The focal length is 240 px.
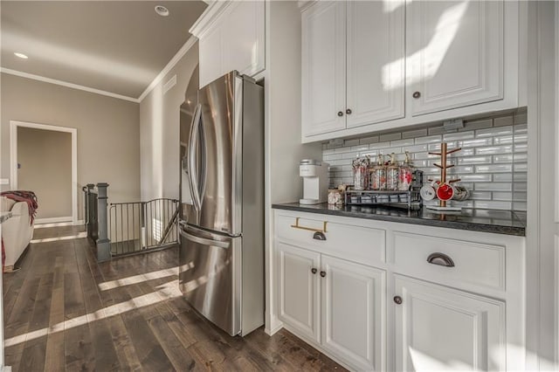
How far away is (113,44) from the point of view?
3.88m

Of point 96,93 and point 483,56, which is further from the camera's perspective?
point 96,93

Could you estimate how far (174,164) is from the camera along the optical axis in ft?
14.0

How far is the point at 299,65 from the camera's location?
1900mm

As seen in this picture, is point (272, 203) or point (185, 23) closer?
point (272, 203)

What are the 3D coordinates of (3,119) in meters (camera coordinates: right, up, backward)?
(-5.53, 1.34, -4.79)

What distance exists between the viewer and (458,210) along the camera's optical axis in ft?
4.07

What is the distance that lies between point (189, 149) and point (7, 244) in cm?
284

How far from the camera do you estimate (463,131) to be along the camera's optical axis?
144 centimetres

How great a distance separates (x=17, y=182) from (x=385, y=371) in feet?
24.8

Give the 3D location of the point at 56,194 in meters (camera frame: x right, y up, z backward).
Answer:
(-6.05, -0.23, -6.47)

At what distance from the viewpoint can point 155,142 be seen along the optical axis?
207 inches

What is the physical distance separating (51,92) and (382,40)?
695 centimetres

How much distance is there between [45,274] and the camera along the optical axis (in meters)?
2.72

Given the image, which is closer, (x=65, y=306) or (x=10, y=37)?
(x=65, y=306)

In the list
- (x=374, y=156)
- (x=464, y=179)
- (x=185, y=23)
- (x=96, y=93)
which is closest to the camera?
(x=464, y=179)

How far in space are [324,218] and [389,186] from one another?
51 cm

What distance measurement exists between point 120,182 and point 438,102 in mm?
6777

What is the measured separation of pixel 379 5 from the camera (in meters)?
1.48

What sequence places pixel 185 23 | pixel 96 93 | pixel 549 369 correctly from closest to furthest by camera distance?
pixel 549 369 → pixel 185 23 → pixel 96 93

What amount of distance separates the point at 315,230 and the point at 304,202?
0.31 meters

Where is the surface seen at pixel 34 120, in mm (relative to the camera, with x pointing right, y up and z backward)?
(-5246, 1393, -5109)

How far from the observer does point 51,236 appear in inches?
177
